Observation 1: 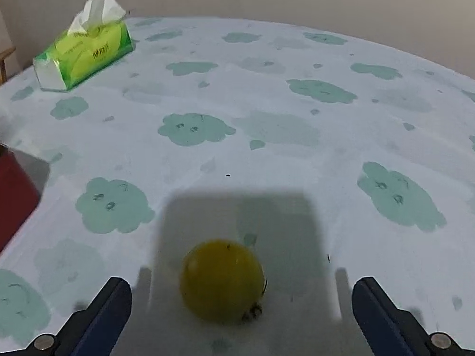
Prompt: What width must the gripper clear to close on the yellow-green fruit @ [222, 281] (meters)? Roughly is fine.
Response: 0.04 m.

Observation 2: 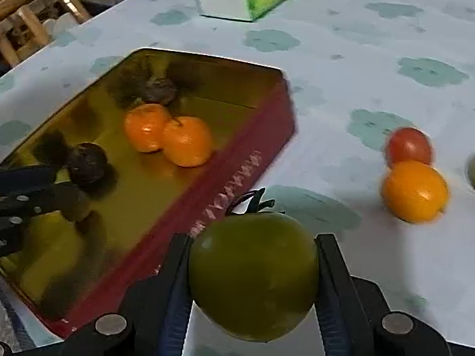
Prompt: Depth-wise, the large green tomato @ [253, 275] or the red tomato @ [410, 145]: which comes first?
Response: The large green tomato.

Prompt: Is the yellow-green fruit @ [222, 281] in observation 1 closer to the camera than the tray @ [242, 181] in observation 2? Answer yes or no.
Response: Yes.

